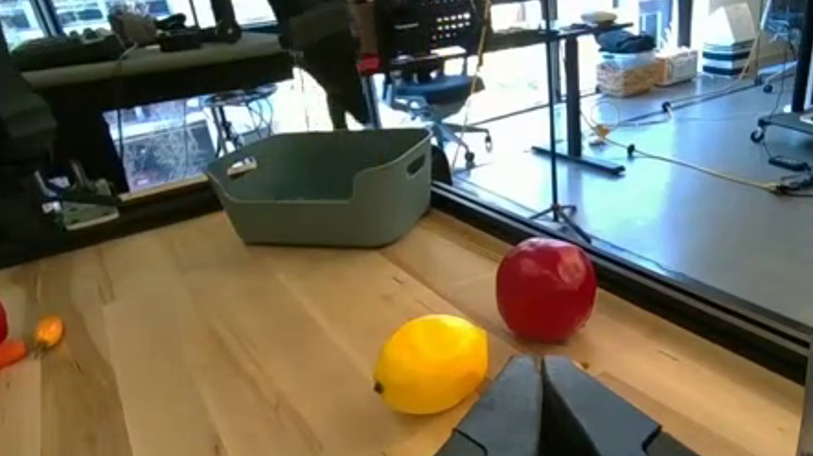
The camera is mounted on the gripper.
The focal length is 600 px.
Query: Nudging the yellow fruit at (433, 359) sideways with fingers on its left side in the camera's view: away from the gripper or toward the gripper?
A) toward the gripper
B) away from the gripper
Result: A) toward the gripper
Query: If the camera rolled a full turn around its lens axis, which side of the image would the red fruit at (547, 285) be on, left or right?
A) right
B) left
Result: A) right
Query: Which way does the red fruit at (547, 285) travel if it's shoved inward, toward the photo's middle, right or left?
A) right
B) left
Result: B) left
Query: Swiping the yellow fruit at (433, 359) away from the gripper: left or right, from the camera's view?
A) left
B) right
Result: A) left
